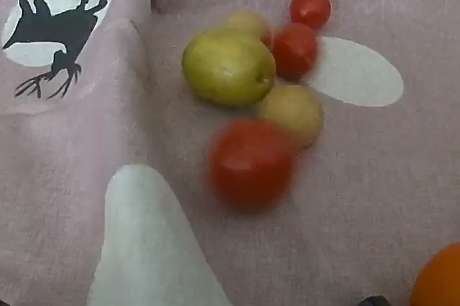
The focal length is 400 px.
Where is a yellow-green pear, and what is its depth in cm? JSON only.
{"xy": [228, 69], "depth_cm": 15.9}
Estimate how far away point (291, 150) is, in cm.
12.8
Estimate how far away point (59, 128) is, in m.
0.163
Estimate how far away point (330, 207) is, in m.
0.139
